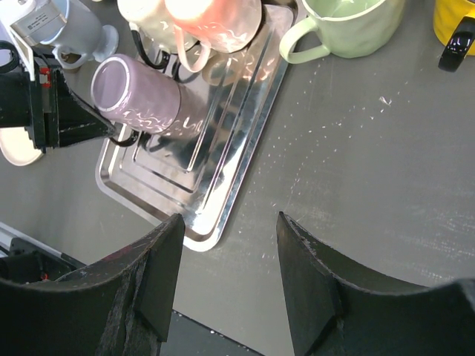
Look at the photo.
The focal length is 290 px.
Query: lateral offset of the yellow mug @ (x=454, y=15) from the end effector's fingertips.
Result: right: 17.6 cm
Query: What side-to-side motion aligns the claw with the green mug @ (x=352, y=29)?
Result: right: 10.5 cm
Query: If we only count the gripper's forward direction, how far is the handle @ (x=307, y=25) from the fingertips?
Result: roughly 19.7 cm
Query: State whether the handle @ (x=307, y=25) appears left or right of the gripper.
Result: right
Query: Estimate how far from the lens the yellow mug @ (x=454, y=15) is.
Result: roughly 22.7 cm
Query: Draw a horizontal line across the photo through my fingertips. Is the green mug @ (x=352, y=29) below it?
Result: no
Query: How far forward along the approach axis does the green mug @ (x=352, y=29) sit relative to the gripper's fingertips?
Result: roughly 18.3 cm
